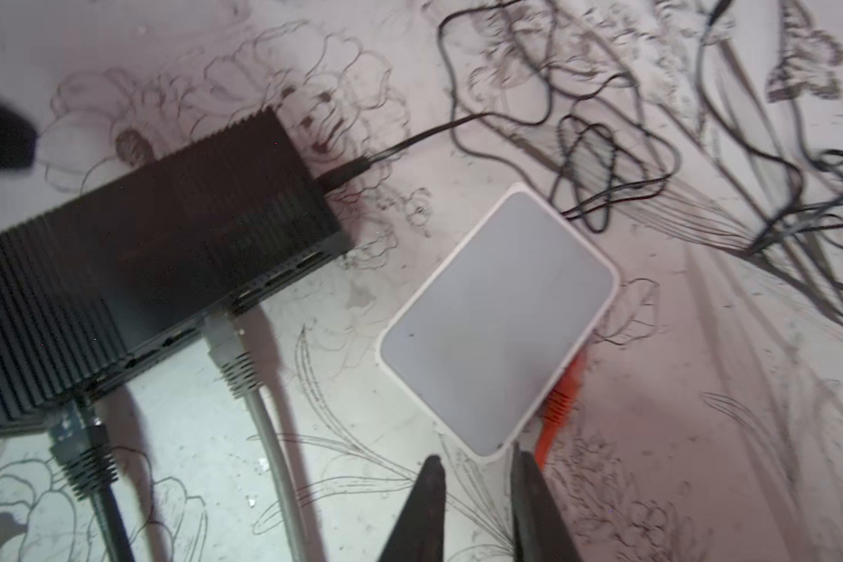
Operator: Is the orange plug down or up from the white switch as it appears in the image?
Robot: Down
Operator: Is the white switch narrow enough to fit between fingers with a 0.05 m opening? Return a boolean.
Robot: False
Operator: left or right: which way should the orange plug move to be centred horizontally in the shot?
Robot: Left
